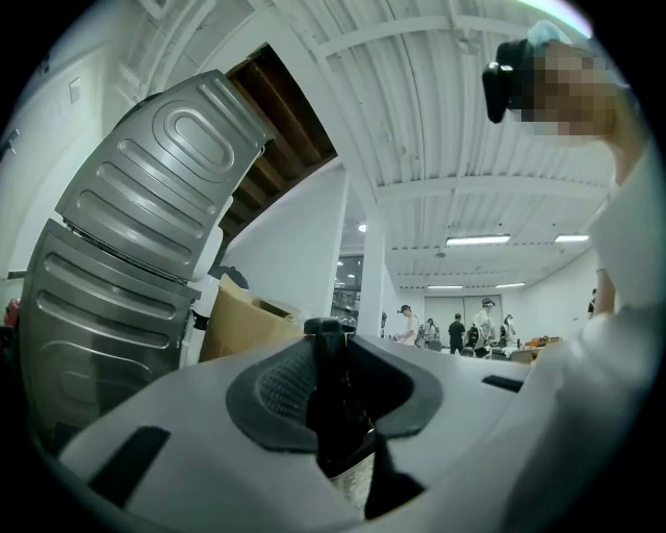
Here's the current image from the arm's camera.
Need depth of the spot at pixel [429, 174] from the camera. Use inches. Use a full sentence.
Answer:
The depth of the spot at pixel [429, 174] is 64.1in.
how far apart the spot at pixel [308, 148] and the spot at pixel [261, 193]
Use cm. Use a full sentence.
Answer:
In the real scene, the spot at pixel [308, 148] and the spot at pixel [261, 193] are separated by 70.8cm, point to point.
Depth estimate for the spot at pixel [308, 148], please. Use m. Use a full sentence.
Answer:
From the viewpoint of this photo, the spot at pixel [308, 148] is 1.397m away.
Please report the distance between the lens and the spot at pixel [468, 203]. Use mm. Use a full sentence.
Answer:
Along the camera's viewing axis, the spot at pixel [468, 203] is 1854mm out.
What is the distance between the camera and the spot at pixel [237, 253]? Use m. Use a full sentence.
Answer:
From the lens, the spot at pixel [237, 253] is about 1.858m away.
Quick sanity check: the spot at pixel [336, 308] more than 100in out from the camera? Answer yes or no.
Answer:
No.
